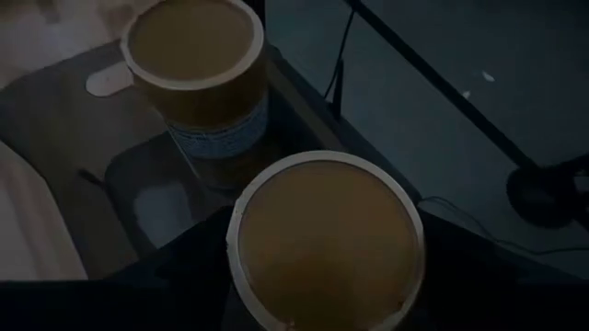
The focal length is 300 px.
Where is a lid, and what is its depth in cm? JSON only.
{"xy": [326, 233], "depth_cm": 9.0}
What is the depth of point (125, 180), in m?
0.21
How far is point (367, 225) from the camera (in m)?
0.09
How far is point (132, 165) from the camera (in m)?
0.22
